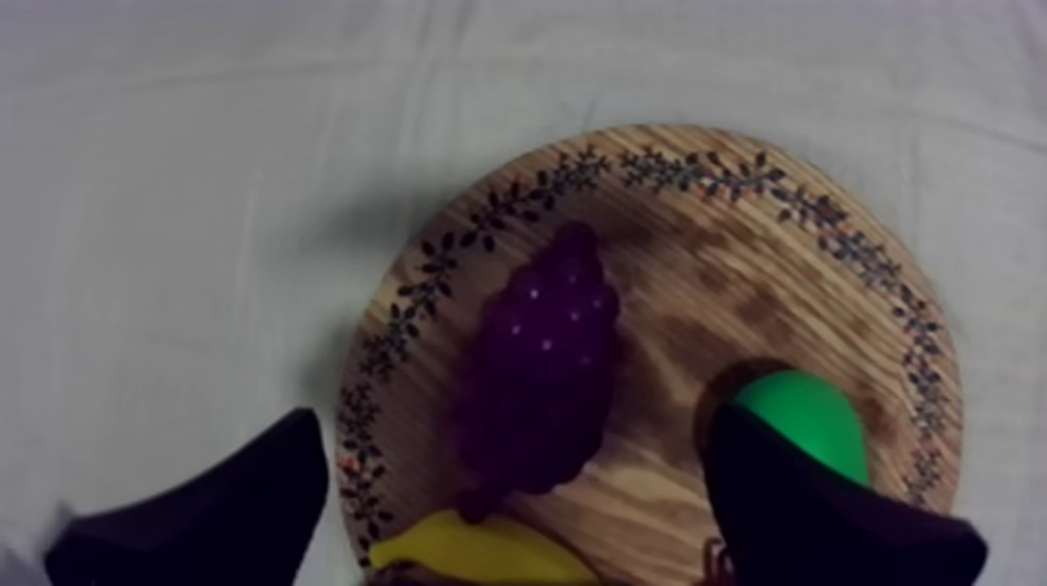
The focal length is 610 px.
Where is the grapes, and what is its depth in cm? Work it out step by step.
Position in the image: (538, 367)
Endpoints: (527, 493), (547, 246)
Span in the image = √((547 − 527)² + (493 − 246)²) = 248 px
Real span ≈ 10.4 cm
Depth = focal length × real span / span in the image = 610 × 10.4 / 248 = 25.6 cm
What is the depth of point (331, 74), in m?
0.302
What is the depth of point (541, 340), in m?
0.236
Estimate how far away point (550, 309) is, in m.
0.239
